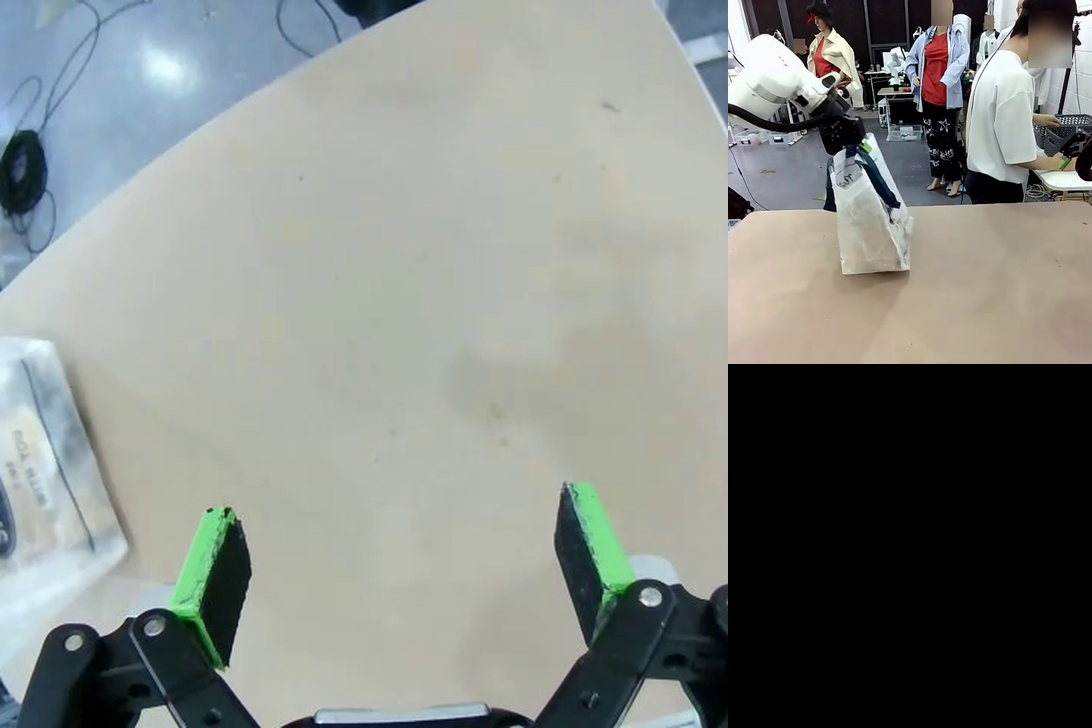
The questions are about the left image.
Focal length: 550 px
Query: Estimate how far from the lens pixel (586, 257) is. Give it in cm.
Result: The depth is 35.1 cm.
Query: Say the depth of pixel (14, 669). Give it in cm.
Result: 63.4 cm.
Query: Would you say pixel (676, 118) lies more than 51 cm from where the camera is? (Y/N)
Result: N
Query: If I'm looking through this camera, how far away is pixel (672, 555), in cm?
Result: I'd say 32.9 cm.
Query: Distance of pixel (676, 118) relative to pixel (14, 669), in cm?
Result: Around 104.3 cm.
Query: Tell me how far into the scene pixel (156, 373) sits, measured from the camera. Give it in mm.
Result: I'd say 495 mm.
